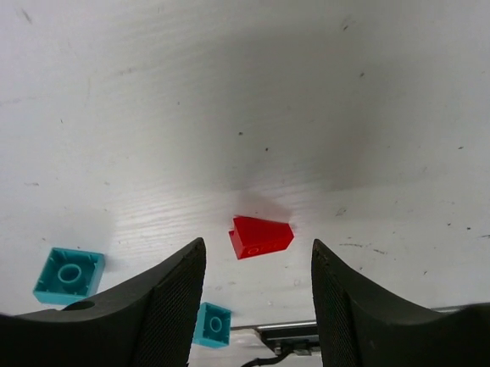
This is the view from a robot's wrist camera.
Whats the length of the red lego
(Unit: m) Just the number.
0.034
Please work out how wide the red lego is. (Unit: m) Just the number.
0.021
